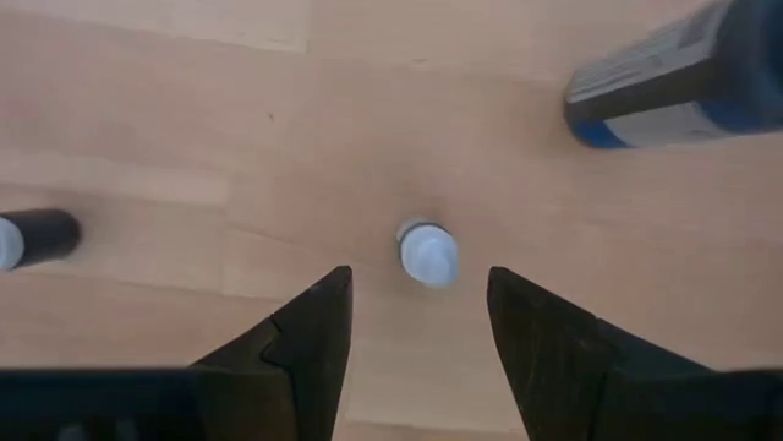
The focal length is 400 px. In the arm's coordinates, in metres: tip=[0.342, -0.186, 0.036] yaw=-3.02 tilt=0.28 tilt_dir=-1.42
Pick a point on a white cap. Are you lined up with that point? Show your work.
White cap: pixel (428, 244)
Spot straight below the gripper: (427, 281)
Offset right in the picture ≈ 0.001 m
Offset up in the picture ≈ 0.011 m
Picture right, in the arm's axes = (cos(yaw), sin(yaw)) = (cos(-3.02), sin(-3.02)) = (-0.993, -0.121)
Picture up, in the arm's axes = (-sin(yaw), cos(yaw)) = (0.121, -0.993)
Move = offset right × picture right + offset up × picture up = 0.001 × (-0.993, -0.121) + 0.011 × (0.121, -0.993) = (0.000, -0.011) m
Goal = tip + move = (0.342, -0.186) + (0.000, -0.011) = (0.342, -0.197) m
Distance to move = √(0.000² + (-0.011)²) = 0.011 m
Lined up (within 0.02 m)? 0.011 < 0.02, so yes
